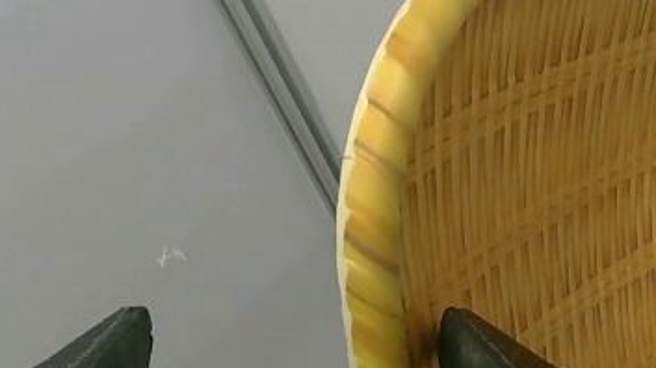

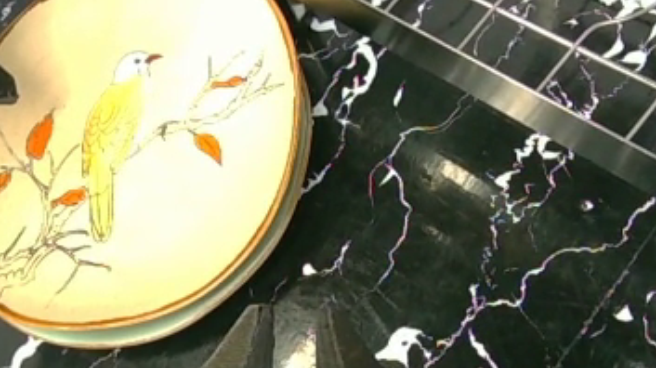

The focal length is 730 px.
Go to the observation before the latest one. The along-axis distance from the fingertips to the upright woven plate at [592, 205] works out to 1.6 in.
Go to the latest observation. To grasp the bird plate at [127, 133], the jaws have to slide left.
